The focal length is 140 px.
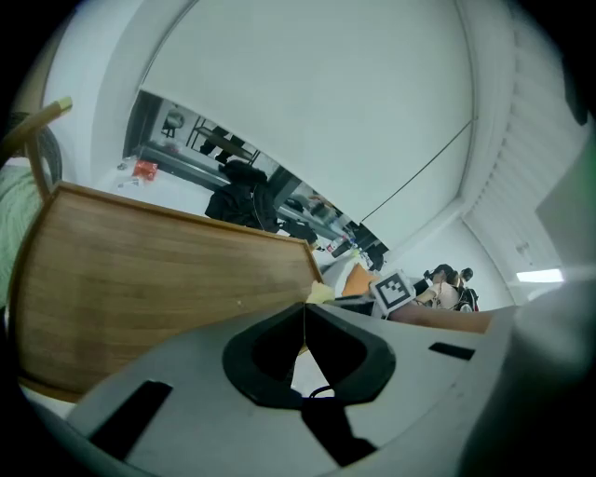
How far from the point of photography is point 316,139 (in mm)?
631

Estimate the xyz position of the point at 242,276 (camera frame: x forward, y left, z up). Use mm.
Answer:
(264, 120, -77)

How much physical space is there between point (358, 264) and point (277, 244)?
43.89 inches

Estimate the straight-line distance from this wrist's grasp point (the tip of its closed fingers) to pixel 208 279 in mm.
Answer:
199

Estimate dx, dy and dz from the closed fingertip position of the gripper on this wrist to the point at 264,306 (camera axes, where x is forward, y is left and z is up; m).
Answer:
(0.151, 0.083, -0.084)

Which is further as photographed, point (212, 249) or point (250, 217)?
point (250, 217)

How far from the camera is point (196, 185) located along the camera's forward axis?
659 millimetres

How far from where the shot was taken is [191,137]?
97.3cm

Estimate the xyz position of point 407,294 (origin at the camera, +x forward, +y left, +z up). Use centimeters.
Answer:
(21.0, -19.0, -10.4)

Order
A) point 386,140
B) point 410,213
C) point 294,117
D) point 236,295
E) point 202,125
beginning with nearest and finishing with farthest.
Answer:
point 236,295 → point 294,117 → point 386,140 → point 202,125 → point 410,213

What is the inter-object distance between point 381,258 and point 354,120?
242.6cm

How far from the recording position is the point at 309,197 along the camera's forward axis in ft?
5.476

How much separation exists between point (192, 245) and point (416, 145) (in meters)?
1.443

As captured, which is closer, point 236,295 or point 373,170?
point 236,295

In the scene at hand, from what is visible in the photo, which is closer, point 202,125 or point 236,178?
point 236,178

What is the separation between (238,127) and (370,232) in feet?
7.007

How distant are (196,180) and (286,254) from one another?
71.3 cm

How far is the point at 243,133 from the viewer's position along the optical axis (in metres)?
0.506

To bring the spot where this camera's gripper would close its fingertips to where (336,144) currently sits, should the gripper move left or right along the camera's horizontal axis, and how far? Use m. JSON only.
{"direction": "right", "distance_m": 0.181}

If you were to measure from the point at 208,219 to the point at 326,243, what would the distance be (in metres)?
1.278

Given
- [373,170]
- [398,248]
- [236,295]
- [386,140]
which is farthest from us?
[398,248]

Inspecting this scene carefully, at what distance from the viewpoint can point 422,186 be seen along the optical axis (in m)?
1.249

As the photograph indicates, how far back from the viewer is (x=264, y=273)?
12.05 inches

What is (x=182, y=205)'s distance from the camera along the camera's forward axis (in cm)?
53.2

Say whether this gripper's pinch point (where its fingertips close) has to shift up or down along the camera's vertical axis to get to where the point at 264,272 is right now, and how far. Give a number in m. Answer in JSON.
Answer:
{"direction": "down", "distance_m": 0.026}

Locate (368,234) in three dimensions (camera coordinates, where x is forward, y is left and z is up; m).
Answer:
(2.114, -1.046, 0.055)

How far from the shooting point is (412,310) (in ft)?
0.667
